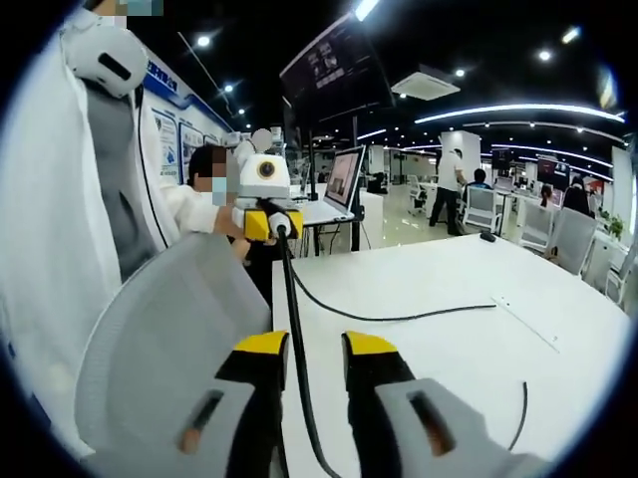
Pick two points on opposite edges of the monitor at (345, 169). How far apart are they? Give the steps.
Physical size: about 23.5 cm
Opposite edges: (335, 206), (351, 149)
Size in the image = sqrt((351 - 335)^2 + (206 - 149)^2) = 59 px
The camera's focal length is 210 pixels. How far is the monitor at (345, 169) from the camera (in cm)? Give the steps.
Distance from the camera = focal length * physical size / size in the image = 210 * 23.5 / 59 = 83.6 cm
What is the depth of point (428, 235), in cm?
315.5
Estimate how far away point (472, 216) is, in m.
2.19
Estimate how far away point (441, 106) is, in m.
3.39
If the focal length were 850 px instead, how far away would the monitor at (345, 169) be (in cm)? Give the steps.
Distance from the camera = focal length * physical size / size in the image = 850 * 23.5 / 59 = 338.6 cm
